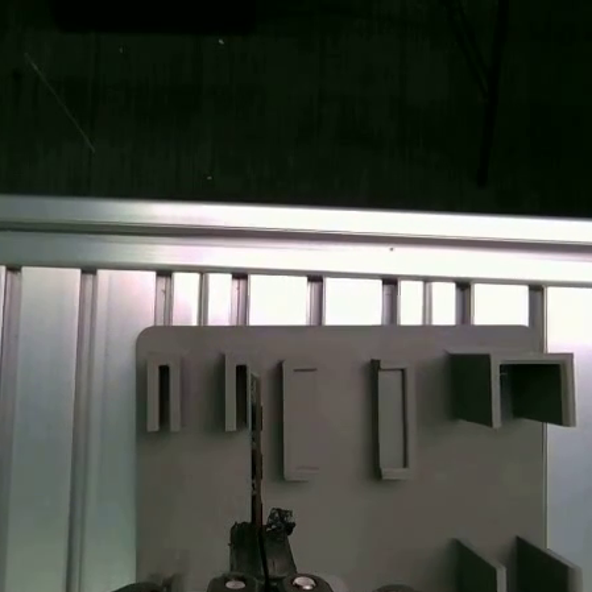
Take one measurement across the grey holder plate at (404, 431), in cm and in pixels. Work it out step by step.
True size: about 20.8 cm
Opposite edges: (137, 478), (543, 478)
Size in pixels = 543 - 137 = 406 px
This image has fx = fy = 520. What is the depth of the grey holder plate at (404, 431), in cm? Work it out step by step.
Depth = focal length * true size / size in pixels = 520 * 20.8 / 406 = 26.6 cm
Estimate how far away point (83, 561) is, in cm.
26.5
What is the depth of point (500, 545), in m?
0.262
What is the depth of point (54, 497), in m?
0.265
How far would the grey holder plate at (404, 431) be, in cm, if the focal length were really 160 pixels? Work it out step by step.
Depth = focal length * true size / size in pixels = 160 * 20.8 / 406 = 8.2 cm
